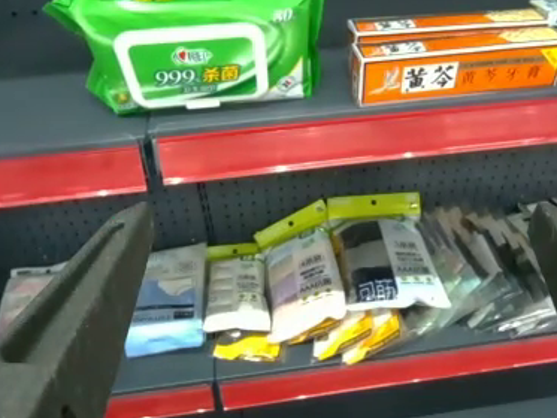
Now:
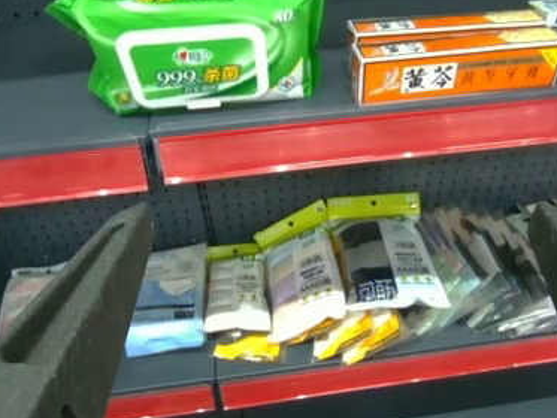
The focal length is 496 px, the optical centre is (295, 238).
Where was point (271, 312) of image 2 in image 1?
[270, 312]
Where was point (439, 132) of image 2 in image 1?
[440, 131]
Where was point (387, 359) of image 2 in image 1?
[387, 359]
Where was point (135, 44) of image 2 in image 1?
[133, 43]
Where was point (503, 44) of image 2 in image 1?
[505, 43]
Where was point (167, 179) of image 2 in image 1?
[167, 180]
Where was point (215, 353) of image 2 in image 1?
[215, 353]
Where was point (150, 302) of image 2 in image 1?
[149, 302]
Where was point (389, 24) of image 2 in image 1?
[389, 23]
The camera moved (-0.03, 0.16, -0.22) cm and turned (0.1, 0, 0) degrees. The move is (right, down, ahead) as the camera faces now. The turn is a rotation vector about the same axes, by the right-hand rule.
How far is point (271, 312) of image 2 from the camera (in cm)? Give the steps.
Same point in image 1: (270, 312)
Lens distortion: small
Corrected for the turn = (270, 312) rotated by (-0.1, 0, 0) degrees = (270, 313)
Shift in x = 270 - 271 = -1 px, too small to triangulate
Depth by eye ≈ 75.4 cm
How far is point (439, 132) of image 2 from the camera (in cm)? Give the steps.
Same point in image 1: (440, 131)
Lens distortion: small
Corrected for the turn = (440, 131) rotated by (-0.1, 0, 0) degrees = (440, 132)
Shift in x = 440 - 439 = 1 px, too small to triangulate
Depth by eye ≈ 44.2 cm
